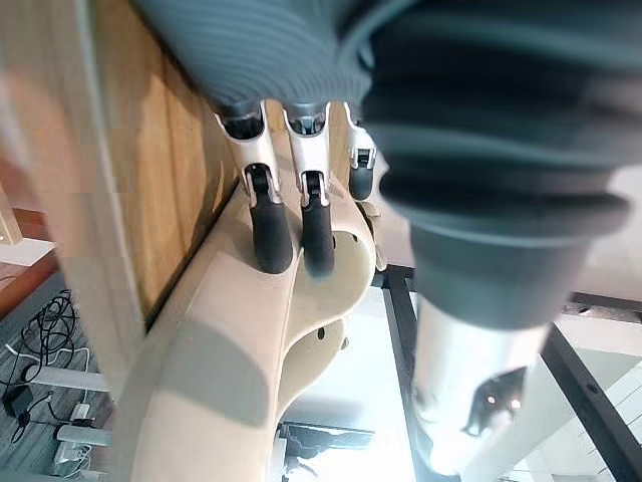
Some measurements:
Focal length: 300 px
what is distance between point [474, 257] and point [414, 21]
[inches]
1.7

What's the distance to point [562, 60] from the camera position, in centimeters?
4.5

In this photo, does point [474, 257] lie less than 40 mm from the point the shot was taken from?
no

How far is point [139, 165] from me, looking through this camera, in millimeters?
61

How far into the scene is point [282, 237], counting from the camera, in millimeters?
104

